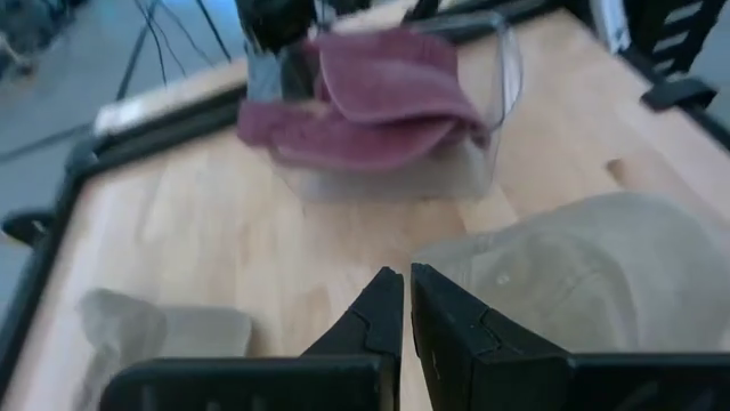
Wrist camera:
Q: How far from the camera would you say the spot at pixel 73,248 is? Roughly is fine. Say it as you would aloud.
A: Four hundred seventy-seven millimetres.
Q: How far from the camera would you say the spot at pixel 171,37 is? Roughly is fine. Say it as you would aloud.
A: Two thousand eight hundred forty-one millimetres.
Q: How far from the camera would you say the spot at pixel 41,25 is? Roughly is fine. Say it as you would aloud.
A: Three thousand four hundred seventy-three millimetres.
Q: How far from the camera would you say the spot at pixel 39,26 is? Roughly is fine. Say it as you would aloud.
A: Three thousand four hundred fifty-nine millimetres.
Q: How far from the camera would you say the spot at pixel 227,73 is? Roughly is fine. Say it as you would aloud.
A: Five hundred ninety-two millimetres.
Q: How far from the camera would you say the spot at pixel 457,160 is? Roughly is fine. Say it as you would aloud.
A: Three hundred eighty-three millimetres.
Q: What is the direct line distance between the spot at pixel 171,37 and the spot at pixel 227,73? Roughly is fine. Say it as you would aloud.
A: Two thousand eight hundred twenty-eight millimetres.
